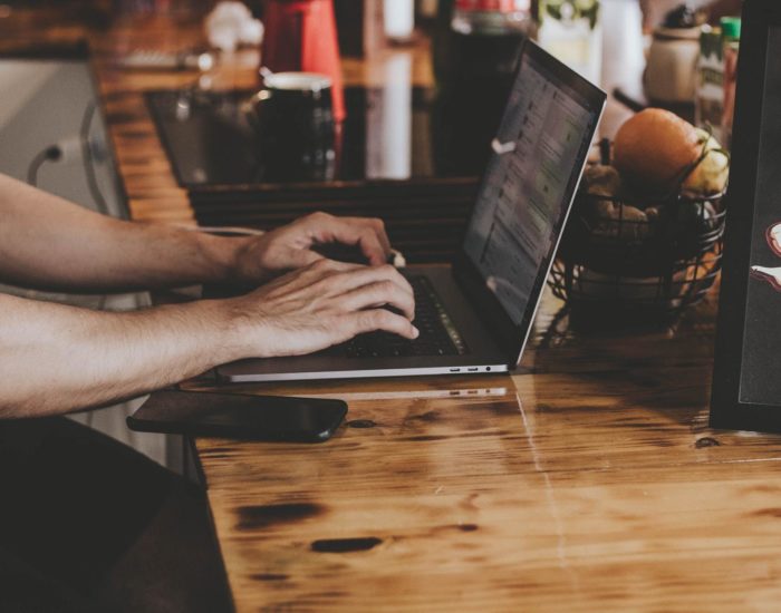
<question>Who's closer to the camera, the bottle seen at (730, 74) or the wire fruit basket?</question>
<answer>The wire fruit basket</answer>
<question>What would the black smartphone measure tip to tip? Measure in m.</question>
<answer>0.16 metres</answer>
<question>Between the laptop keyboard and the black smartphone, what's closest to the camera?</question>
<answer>The black smartphone</answer>
